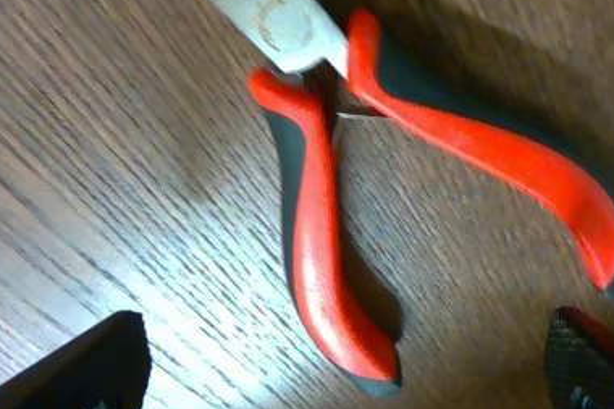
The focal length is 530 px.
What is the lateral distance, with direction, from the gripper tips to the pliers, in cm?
1.1 cm left
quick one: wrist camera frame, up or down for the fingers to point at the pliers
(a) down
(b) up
b
